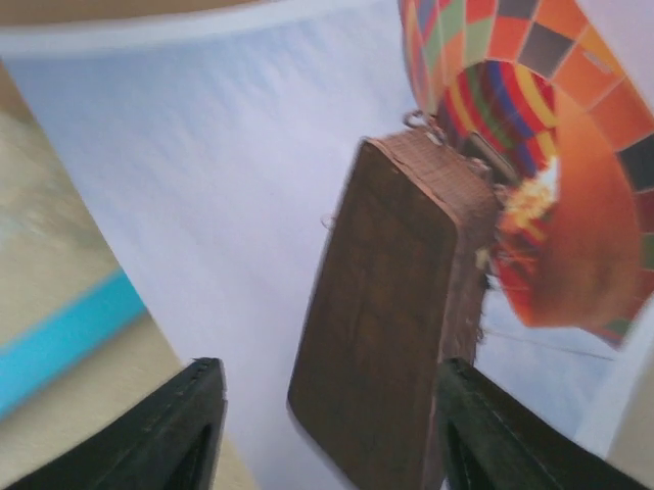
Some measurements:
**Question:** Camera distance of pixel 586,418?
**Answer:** 22.7 cm.

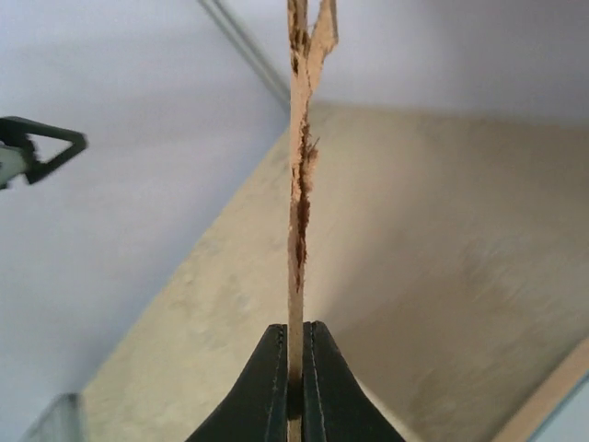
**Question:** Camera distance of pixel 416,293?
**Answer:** 37.4 cm.

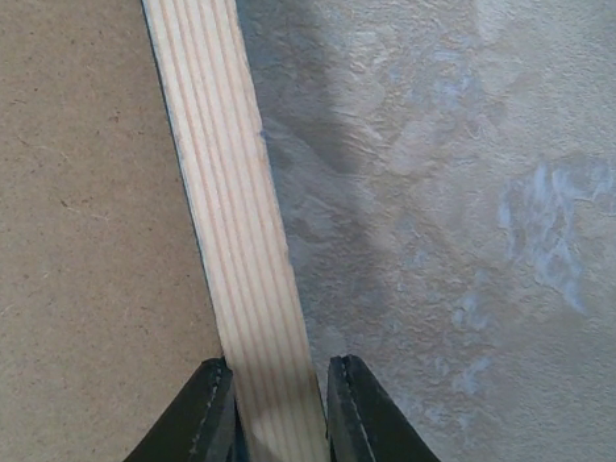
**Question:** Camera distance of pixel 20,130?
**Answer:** 9.6 cm.

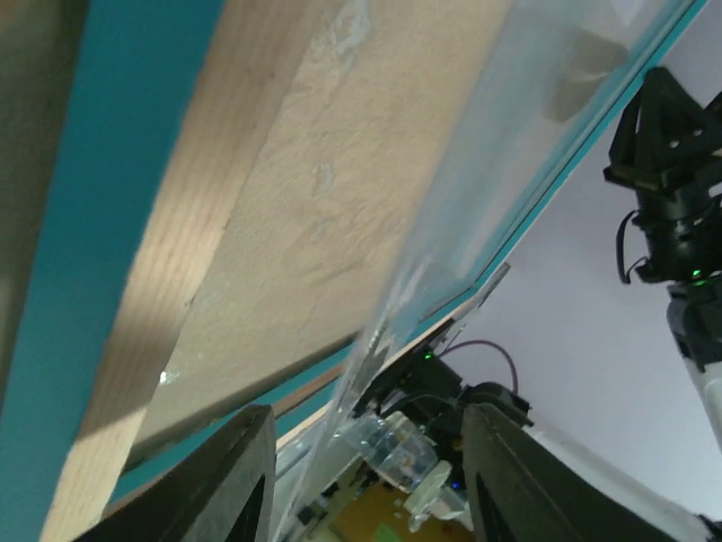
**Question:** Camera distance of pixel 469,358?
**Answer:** 86.6 cm.

